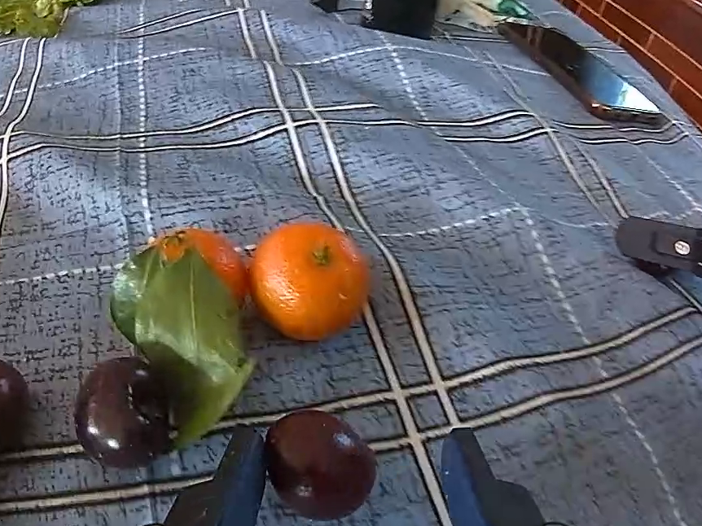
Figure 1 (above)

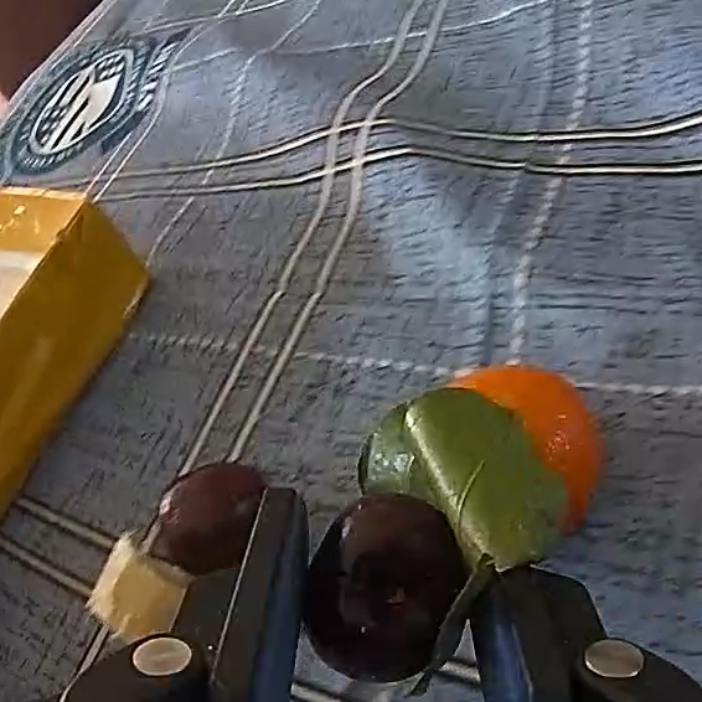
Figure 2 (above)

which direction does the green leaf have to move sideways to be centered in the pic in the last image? Left.
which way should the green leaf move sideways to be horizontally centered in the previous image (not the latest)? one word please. Right.
